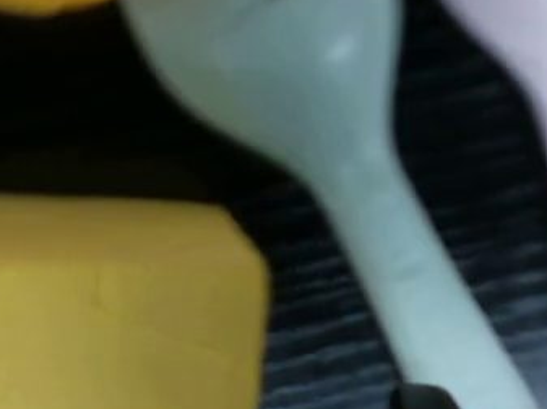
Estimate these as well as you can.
Identify whichever of the spot at pixel <93, 364> and the spot at pixel <284, 297> lies farther from the camera. Reply in plain English.
The spot at pixel <284, 297> lies farther out.

I want to know how far the spot at pixel <492, 237> is from the camera. Reply in plain English.
The spot at pixel <492, 237> sits about 153 millimetres away.

Pick the farther one: the spot at pixel <46, 330> or the spot at pixel <382, 387>. Reply in plain English.
The spot at pixel <382, 387> lies farther out.

Tell me how far into the scene the spot at pixel <143, 398> sits, measured from the camera. Reply in plain English.
109 millimetres.

I'm checking: the spot at pixel <255, 202> further than 330 millimetres from the camera? Yes or no?
no

From the spot at pixel <255, 202>, how far is the spot at pixel <382, 387>? Reply in plain English.
That's roughly 38 millimetres.

